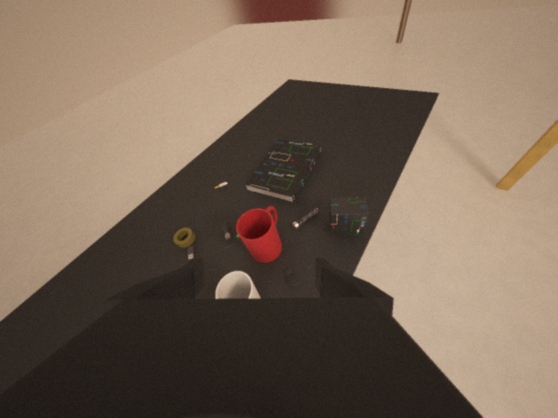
**What's the depth of the plug at (190, 252) in this frame?
A) 1034mm
B) 536mm**
B)

**Of the two, the bolt at (304, 218) and the book at (284, 170), which one is farther back?
A) the book
B) the bolt**
A)

**Would you say the mug at (257, 228) lies more than 1000mm from where the camera is?
A) Yes
B) No**
B)

**In terms of depth, which comes first from the camera: the surface at (221, 177) or the cup at (236, 286)?
A) the surface at (221, 177)
B) the cup at (236, 286)**
B)

**Roughly how far is the bolt at (304, 218) from the book at (284, 170) in the actual scene?
A) 185mm
B) 398mm**
A)

